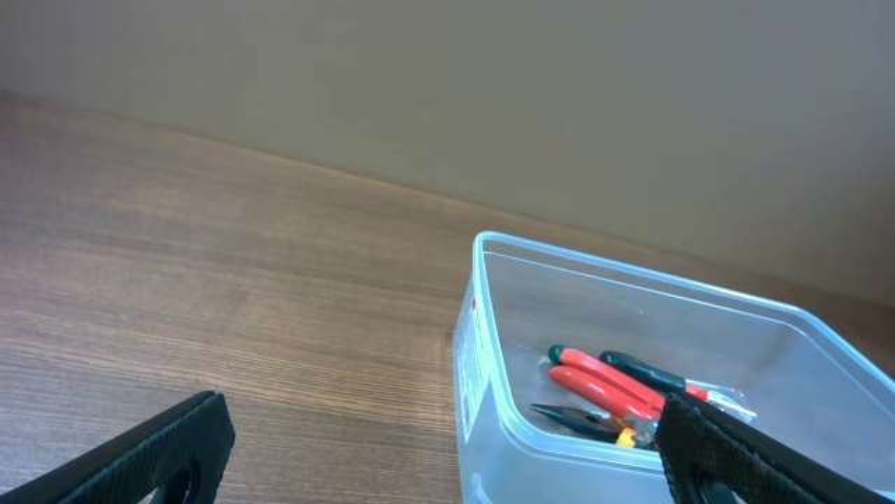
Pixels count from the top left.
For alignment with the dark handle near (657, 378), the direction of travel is right.
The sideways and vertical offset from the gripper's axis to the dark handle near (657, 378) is 6.7 inches right and 7.1 inches down.
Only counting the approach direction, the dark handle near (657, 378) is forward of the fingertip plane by 8.4 inches.
